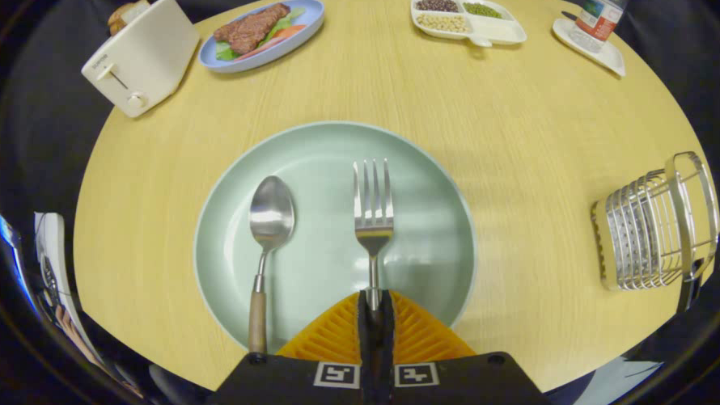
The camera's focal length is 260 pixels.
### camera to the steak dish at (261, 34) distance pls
Its depth is about 28.0 centimetres.

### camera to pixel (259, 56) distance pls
Its depth is about 25.1 centimetres.

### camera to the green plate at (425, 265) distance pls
Its depth is about 16.9 centimetres.

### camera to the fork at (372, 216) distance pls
Its depth is about 17.5 centimetres.

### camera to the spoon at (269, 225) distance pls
Its depth is about 18.9 centimetres.

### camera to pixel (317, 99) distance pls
Its depth is about 24.6 centimetres.

